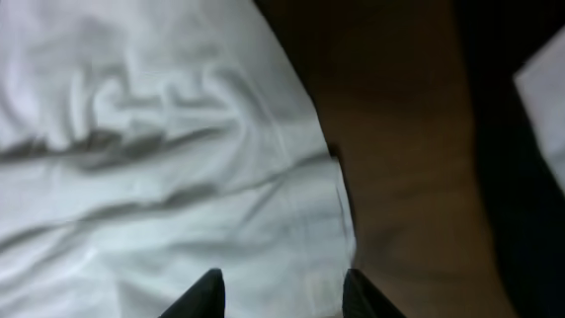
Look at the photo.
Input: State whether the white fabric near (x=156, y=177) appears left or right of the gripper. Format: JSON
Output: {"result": "left"}
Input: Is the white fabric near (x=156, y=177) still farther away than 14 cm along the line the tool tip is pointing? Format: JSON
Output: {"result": false}
